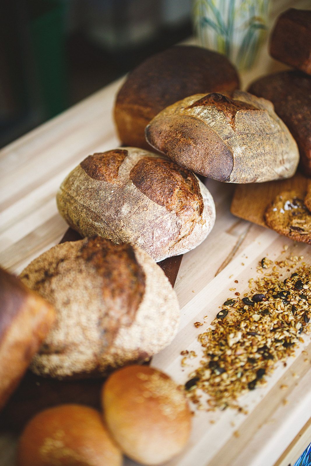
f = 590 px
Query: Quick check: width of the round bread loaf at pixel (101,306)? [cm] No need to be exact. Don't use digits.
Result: twenty-one centimetres
